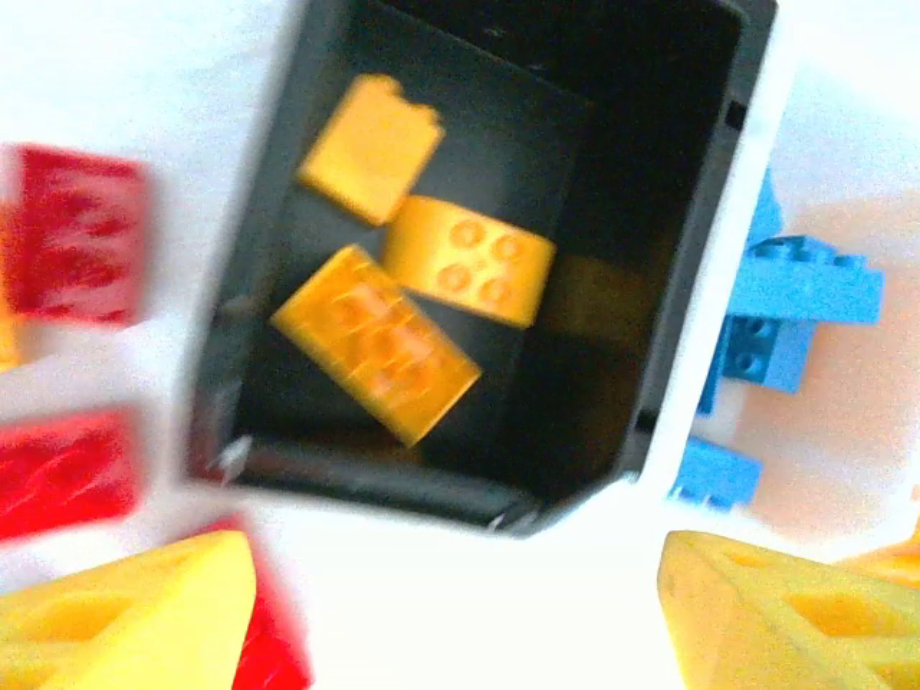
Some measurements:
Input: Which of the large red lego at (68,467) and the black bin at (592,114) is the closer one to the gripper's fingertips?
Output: the large red lego
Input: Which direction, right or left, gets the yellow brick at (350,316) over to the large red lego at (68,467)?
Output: left
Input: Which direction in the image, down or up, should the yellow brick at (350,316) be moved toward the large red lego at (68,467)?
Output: down
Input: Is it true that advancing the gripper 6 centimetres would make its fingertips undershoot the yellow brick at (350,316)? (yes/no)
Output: yes
